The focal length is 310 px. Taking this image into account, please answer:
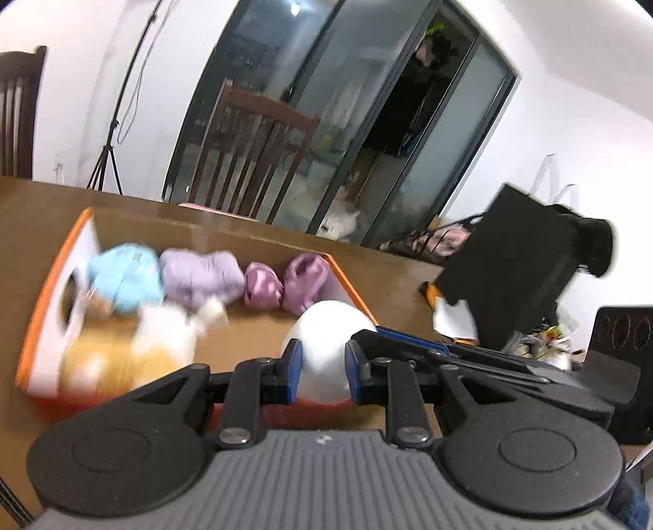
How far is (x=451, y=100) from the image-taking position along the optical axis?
6.691 ft

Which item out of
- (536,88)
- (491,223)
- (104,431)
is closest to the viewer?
(104,431)

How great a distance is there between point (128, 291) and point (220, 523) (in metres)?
0.28

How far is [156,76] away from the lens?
1.19m

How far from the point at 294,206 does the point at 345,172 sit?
0.47 m

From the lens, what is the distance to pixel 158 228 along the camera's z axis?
1.015ft

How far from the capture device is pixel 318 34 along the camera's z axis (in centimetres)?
147.9

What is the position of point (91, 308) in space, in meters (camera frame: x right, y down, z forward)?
(-0.219, 0.033, 0.223)

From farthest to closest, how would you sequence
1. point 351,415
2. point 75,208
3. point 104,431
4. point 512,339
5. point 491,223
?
point 491,223 → point 512,339 → point 75,208 → point 351,415 → point 104,431

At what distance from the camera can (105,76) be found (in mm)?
1038

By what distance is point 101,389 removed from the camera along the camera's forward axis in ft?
0.46

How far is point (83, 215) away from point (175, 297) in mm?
138

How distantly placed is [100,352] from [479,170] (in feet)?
9.78

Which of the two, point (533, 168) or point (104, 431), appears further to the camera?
point (533, 168)

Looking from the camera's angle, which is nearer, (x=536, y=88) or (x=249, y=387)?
(x=249, y=387)

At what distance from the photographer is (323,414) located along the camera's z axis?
0.23 m

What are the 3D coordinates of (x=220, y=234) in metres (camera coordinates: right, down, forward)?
(-0.125, -0.046, 0.350)

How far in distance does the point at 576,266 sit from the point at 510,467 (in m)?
0.65

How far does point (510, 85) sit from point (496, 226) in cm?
256.5

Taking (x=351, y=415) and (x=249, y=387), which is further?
(x=351, y=415)

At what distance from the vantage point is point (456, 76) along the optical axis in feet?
6.23

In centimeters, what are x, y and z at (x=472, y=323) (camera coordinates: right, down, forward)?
(31.2, 10.6, 58.8)

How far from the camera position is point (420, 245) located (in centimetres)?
216.9
